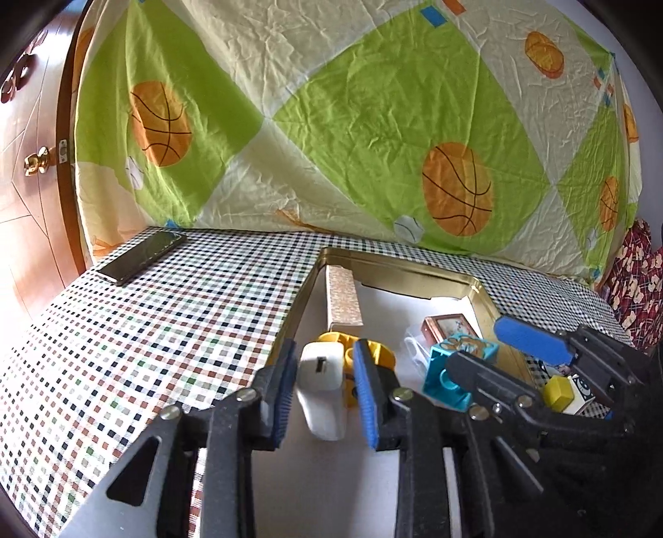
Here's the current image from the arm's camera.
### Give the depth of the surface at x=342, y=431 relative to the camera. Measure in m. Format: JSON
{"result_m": 0.128}

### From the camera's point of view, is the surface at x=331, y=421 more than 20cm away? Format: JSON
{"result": false}

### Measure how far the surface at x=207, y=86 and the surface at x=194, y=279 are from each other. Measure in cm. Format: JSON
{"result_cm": 30.6}

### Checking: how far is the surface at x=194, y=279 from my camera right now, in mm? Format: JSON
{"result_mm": 291}

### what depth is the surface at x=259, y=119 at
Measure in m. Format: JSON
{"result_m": 0.323}

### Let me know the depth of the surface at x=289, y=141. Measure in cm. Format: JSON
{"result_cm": 34.4}

